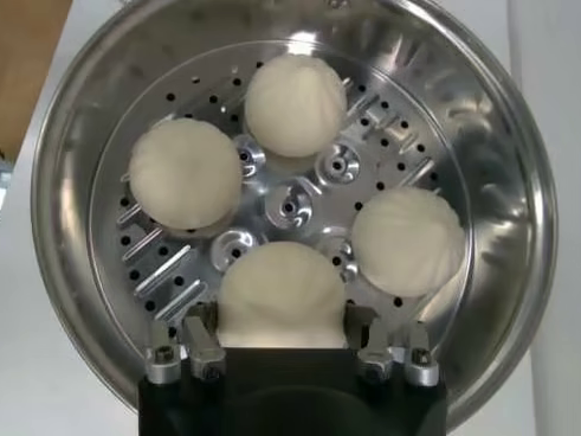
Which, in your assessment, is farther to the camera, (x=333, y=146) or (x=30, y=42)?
(x=30, y=42)

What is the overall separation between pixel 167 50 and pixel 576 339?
50.7 centimetres

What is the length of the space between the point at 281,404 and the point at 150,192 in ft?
0.525

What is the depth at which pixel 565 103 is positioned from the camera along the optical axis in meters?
0.525

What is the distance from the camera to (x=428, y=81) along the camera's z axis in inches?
11.53

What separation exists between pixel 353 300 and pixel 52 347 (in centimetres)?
30.1

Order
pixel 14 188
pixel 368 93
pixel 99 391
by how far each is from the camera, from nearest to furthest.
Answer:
1. pixel 368 93
2. pixel 99 391
3. pixel 14 188

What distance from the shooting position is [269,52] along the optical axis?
1.034 feet

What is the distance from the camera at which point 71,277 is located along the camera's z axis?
199 millimetres

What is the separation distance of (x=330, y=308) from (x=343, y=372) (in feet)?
0.257

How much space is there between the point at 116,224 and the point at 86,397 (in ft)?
0.684

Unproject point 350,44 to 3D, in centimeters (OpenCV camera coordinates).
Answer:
(4.7, -13.8, 31.2)

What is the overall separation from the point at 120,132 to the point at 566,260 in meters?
0.498

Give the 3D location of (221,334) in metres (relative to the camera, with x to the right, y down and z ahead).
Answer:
(-0.041, 0.070, 0.229)

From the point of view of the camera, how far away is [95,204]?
0.255 m

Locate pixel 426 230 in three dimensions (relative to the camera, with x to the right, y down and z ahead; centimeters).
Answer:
(8.4, 0.8, 24.8)

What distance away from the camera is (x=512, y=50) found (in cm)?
55.4

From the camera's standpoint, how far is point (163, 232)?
0.267 meters

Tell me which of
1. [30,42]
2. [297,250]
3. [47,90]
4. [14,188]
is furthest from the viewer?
[30,42]

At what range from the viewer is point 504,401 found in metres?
0.419

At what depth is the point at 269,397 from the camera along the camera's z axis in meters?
0.136

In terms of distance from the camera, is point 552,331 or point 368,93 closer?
point 368,93

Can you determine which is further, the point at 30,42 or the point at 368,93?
the point at 30,42
